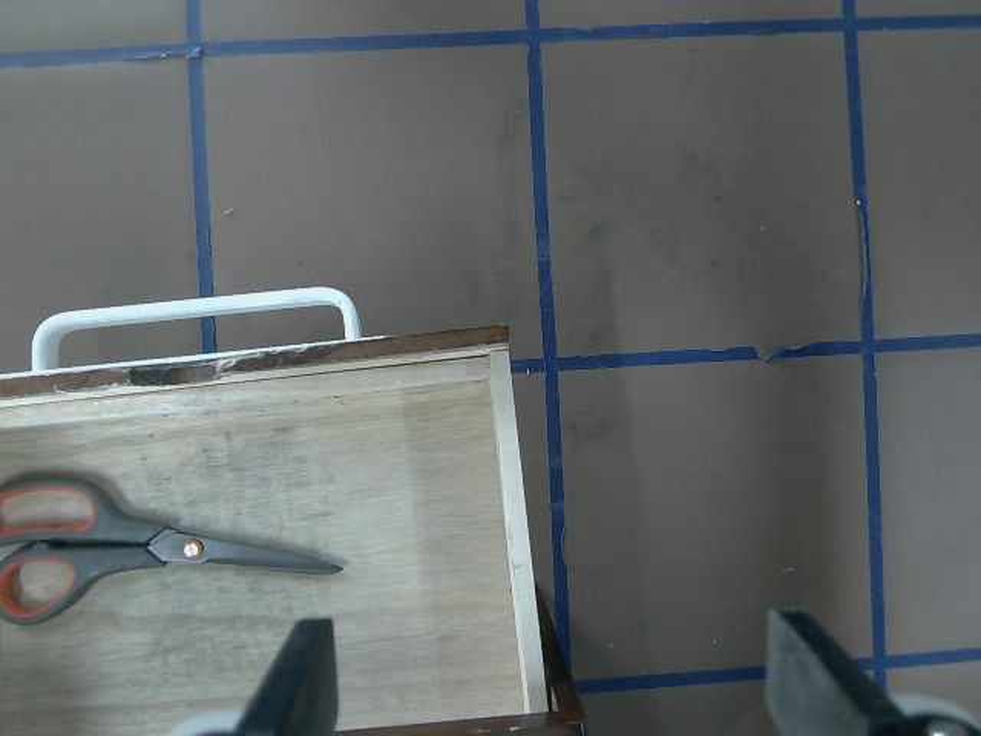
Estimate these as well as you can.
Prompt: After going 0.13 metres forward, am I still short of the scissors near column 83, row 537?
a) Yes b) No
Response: a

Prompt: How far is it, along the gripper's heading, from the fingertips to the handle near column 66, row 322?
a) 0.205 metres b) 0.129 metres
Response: a

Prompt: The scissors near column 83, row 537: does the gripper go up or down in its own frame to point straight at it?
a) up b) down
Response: b

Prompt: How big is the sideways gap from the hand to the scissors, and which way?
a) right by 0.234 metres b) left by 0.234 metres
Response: b

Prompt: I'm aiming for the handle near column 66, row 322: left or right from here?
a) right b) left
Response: b

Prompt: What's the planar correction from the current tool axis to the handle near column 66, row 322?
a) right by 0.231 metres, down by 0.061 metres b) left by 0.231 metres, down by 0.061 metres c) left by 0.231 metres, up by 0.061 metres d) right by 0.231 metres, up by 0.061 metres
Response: c

